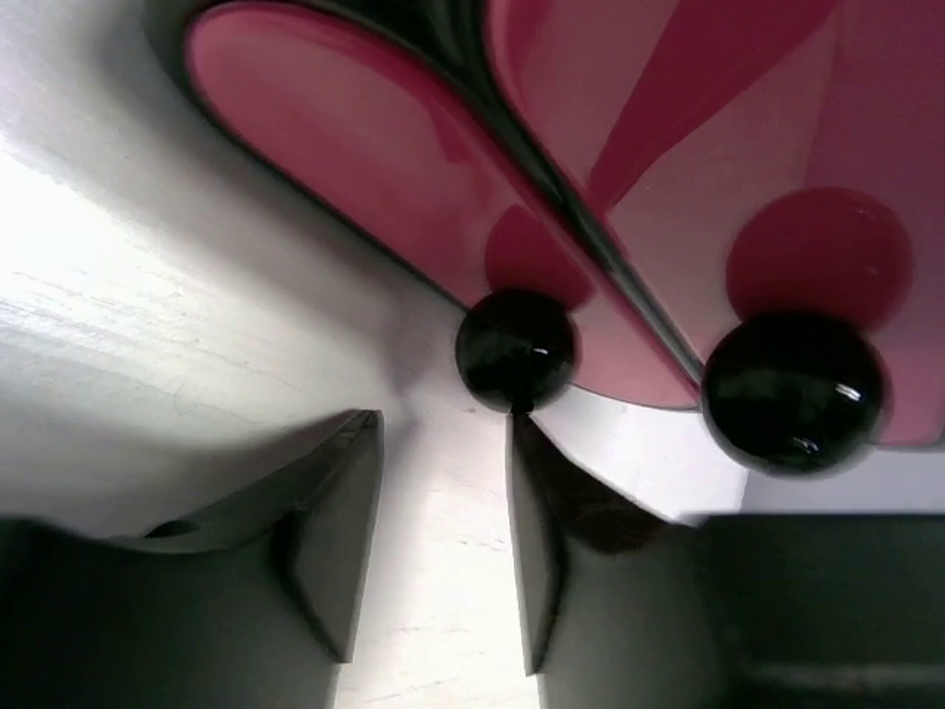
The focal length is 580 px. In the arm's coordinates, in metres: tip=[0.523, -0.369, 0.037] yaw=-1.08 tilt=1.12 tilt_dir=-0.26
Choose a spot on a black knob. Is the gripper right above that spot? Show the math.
Black knob: pixel (792, 383)
Spot straight below the gripper: (440, 425)
Offset right in the picture: about -0.003 m
Offset up in the picture: about 0.021 m
Picture right, in the arm's axes = (cos(yaw), sin(yaw)) = (cos(-1.08), sin(-1.08)) = (0.471, -0.882)
Picture up, in the arm's axes = (-sin(yaw), cos(yaw)) = (0.882, 0.471)
Move = offset right * picture right + offset up * picture up = -0.003 * (0.471, -0.882) + 0.021 * (0.882, 0.471) = (0.017, 0.013) m
New position = tip + move = (0.523, -0.369) + (0.017, 0.013) = (0.540, -0.356) m
Length of the move = sqrt(0.017^2 + 0.013^2) = 0.021 m
Lined up (within 0.02 m)? 0.021 >= 0.02, so no
